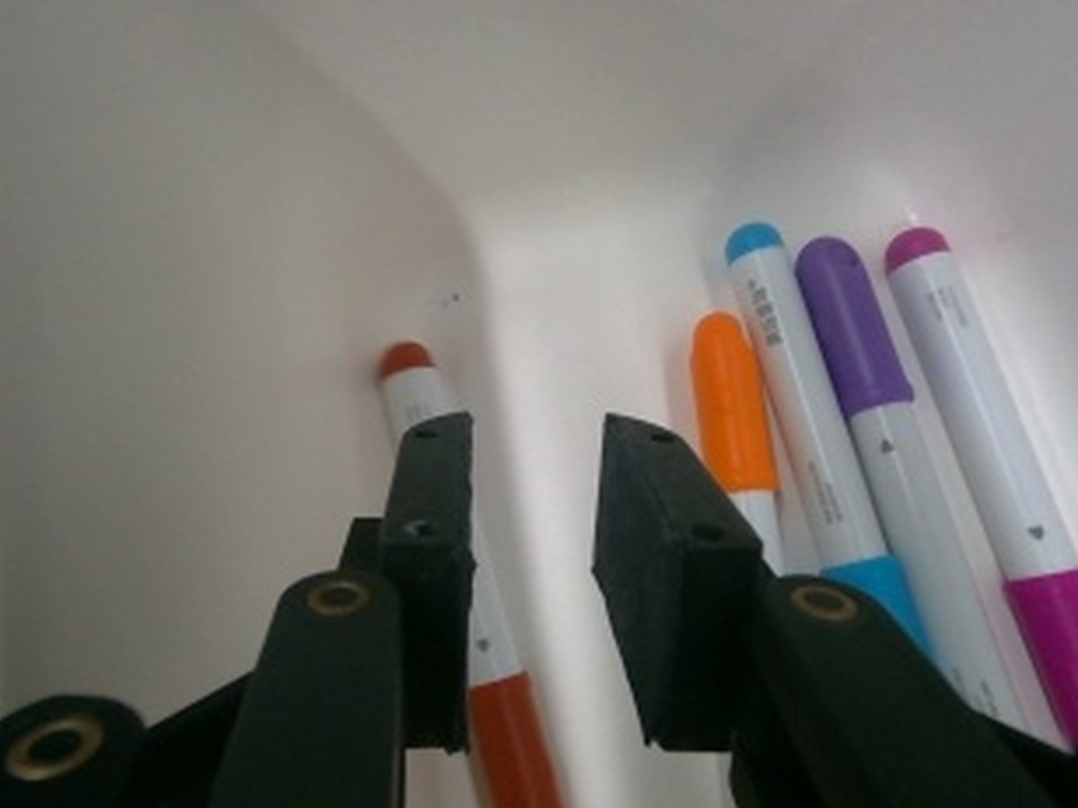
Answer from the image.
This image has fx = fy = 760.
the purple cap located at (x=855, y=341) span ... 44 millimetres
